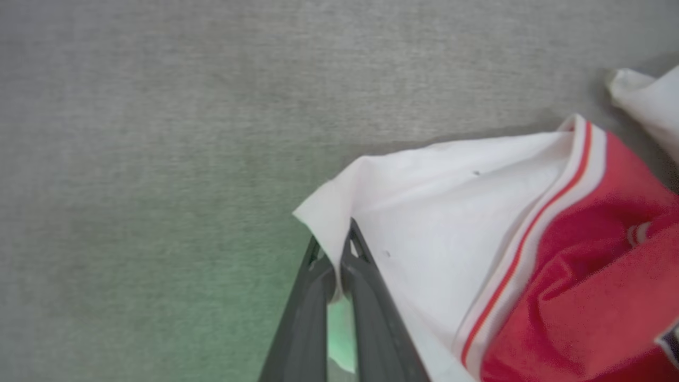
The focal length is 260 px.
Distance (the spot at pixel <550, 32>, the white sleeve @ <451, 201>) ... 10.6 cm.
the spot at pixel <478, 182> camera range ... 11.7 cm.
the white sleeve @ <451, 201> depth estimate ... 11.6 cm.
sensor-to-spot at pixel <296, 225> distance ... 11.5 cm.
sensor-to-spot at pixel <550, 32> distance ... 12.9 cm.
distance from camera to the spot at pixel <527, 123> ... 12.6 cm.
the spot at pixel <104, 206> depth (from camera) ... 10.6 cm.
